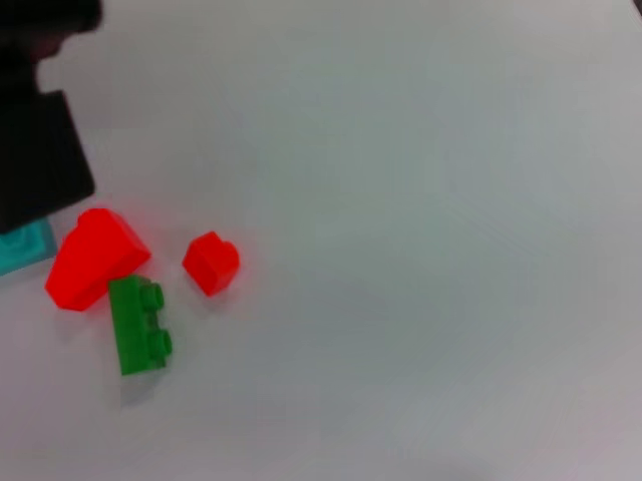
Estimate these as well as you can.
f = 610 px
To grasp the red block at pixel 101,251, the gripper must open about 2.0 cm.
